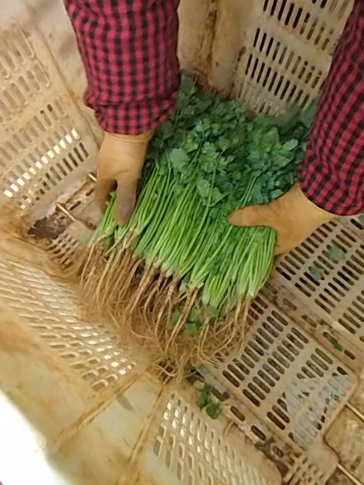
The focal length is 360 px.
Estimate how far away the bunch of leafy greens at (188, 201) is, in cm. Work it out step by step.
Edges: (248, 109), (163, 363)
Real size ≈ 35.8 cm
Size in the image = √((248 - 163)² + (363 - 109)²) = 268 px
Depth = focal length × real size / size in the image = 360 × 35.8 / 268 = 48.1 cm
